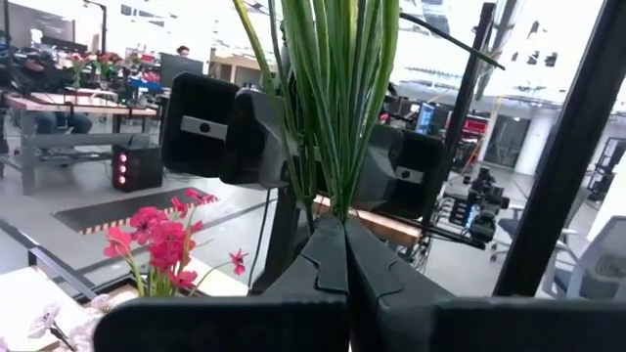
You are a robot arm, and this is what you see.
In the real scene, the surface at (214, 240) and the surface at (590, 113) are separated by 9.6 ft, point to point.
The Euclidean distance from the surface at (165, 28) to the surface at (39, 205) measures 8.9 ft.
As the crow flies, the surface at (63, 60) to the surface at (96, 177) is 4.2 ft.
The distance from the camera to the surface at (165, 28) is 13.9 ft.
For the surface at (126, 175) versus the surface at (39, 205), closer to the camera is the surface at (39, 205).
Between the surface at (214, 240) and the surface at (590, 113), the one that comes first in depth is the surface at (590, 113).
